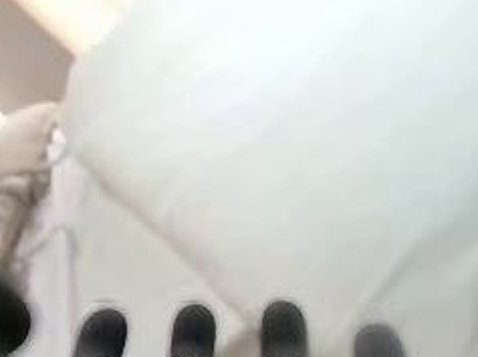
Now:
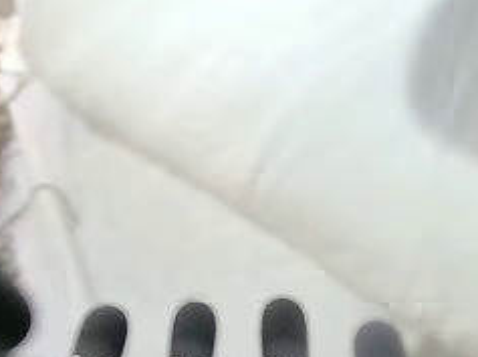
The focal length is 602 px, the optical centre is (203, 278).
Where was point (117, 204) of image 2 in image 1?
[107, 241]
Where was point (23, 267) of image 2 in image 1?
[34, 284]
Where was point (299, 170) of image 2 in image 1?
[194, 210]
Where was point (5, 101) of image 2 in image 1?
[49, 165]
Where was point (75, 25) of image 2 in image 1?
[96, 112]
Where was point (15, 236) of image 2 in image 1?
[33, 264]
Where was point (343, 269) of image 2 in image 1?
[211, 272]
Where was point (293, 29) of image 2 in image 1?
[211, 128]
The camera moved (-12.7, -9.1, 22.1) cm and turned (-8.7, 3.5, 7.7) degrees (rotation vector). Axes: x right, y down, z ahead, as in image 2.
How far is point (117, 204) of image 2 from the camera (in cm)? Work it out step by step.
Match in image 1: (107, 241)
Lens distortion: small
Corrected for the turn = (107, 241) rotated by (8.7, -3.5, -7.7) degrees = (56, 163)
Disparity in x = 56 − 117 = -61 px
Pixels from centre = 56 − 203 = -147 px
Depth = (focal length × move right − pixels from centre × move ahead) / disparity = (602 × (-12.7) − (-147) × 22.1) / (-61) = (-7645.4 − (-3248.7)) / (-61) = -4396.7 / (-61) = 72.1 cm
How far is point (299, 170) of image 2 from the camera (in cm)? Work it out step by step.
Match in image 1: (194, 210)
Lens distortion: small
Corrected for the turn = (194, 210) rotated by (8.7, -3.5, -7.7) degrees = (141, 119)
Disparity in x = 141 − 299 = -158 px
Pixels from centre = 141 − 203 = -62 px
Depth = (focal length × move right − pixels from centre × move ahead) / disparity = (602 × (-12.7) − (-62) × 22.1) / (-158) = (-7645.4 − (-1370.2)) / (-158) = -6275.2 / (-158) = 39.7 cm
